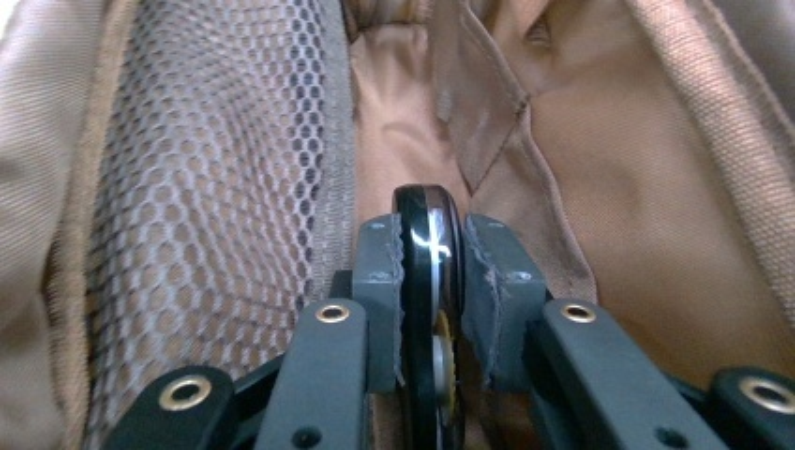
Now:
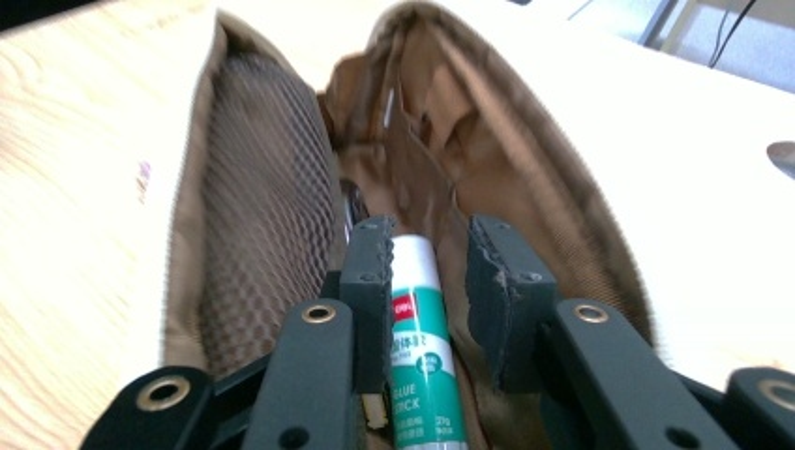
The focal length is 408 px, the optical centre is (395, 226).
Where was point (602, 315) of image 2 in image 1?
on the gripper
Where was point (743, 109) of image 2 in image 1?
out of view
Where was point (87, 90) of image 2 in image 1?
out of view
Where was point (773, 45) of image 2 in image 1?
out of view
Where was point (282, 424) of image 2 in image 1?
on the gripper
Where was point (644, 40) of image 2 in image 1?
out of view
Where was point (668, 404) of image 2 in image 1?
on the gripper
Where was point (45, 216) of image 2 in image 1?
out of view
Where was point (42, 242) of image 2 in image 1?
out of view
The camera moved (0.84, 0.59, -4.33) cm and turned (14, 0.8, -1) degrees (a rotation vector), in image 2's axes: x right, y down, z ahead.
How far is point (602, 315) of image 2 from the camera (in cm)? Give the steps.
Match in image 1: it moves with the camera, so can't triangulate
Depth ≈ 7.0 cm
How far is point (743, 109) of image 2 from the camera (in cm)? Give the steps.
Match in image 1: out of view, so can't triangulate
Depth ≈ 29.6 cm
